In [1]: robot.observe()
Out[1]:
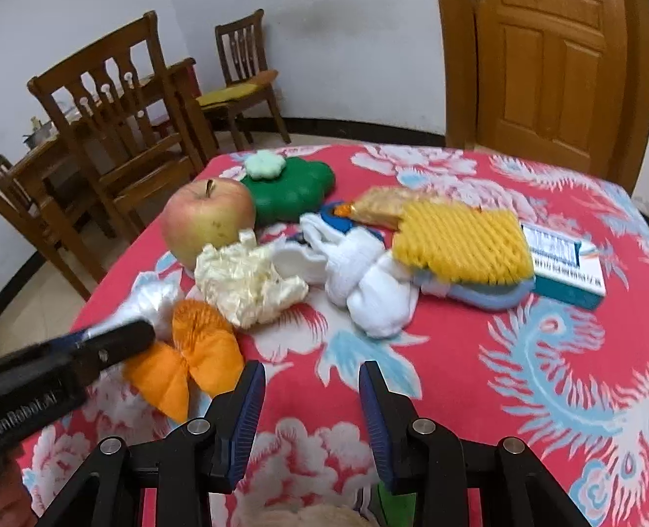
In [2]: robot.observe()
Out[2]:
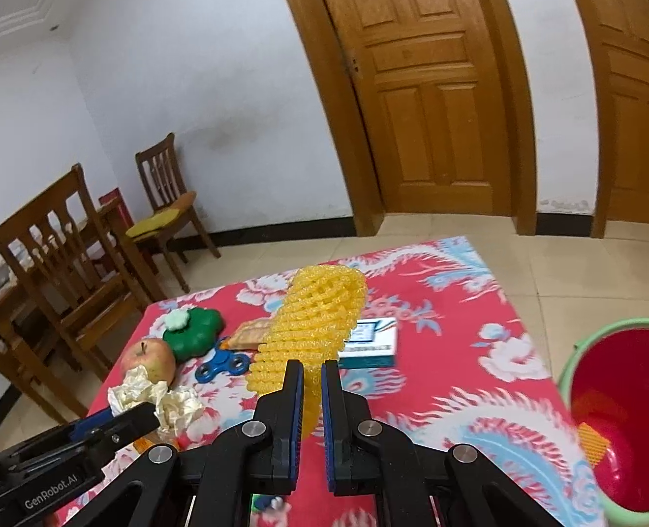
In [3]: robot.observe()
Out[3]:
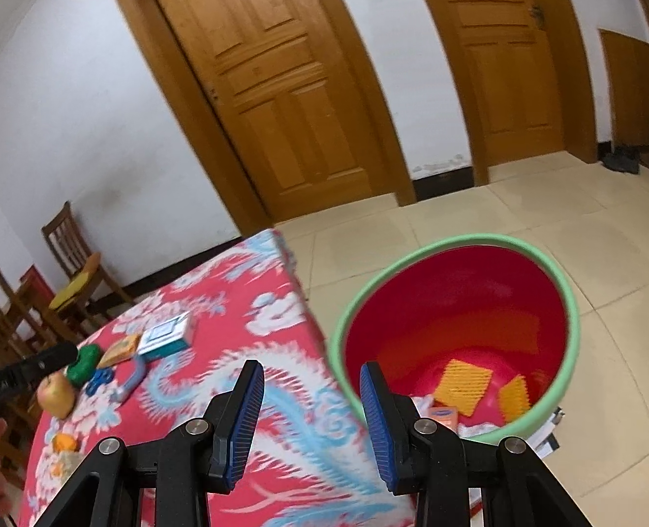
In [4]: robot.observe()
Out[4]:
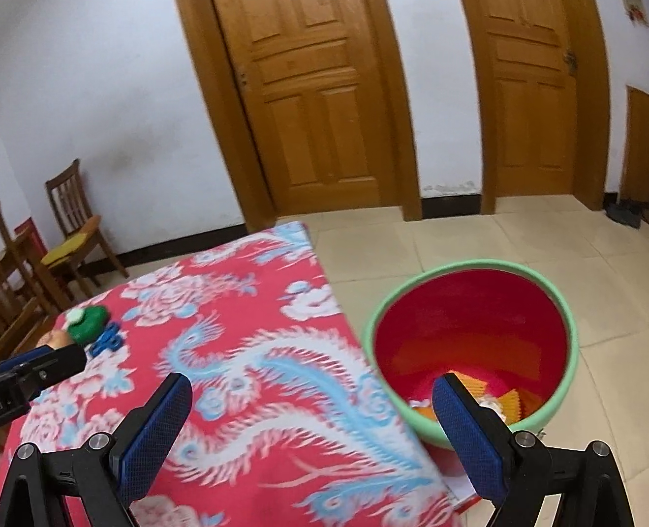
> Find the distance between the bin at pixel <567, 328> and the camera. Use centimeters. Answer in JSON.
{"estimate_cm": 24.0}
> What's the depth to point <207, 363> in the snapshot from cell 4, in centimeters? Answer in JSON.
{"estimate_cm": 29.4}
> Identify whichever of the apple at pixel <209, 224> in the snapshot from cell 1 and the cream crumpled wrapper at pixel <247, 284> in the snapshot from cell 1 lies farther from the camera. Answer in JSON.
{"estimate": "apple"}
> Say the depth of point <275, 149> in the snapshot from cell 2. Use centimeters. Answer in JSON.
{"estimate_cm": 158.1}
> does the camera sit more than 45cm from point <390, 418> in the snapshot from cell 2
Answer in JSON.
{"estimate": false}
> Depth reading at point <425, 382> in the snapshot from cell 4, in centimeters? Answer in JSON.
{"estimate_cm": 48.1}
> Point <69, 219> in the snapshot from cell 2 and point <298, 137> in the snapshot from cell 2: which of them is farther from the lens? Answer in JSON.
{"estimate": "point <298, 137> in the snapshot from cell 2"}
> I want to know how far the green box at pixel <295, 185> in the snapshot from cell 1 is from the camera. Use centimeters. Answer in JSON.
{"estimate_cm": 25.2}
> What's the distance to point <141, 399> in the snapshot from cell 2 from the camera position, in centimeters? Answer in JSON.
{"estimate_cm": 15.5}
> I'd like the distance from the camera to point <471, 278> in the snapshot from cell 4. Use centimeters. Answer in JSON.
{"estimate_cm": 37.3}
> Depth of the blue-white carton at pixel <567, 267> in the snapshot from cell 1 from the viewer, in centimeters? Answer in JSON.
{"estimate_cm": 14.9}
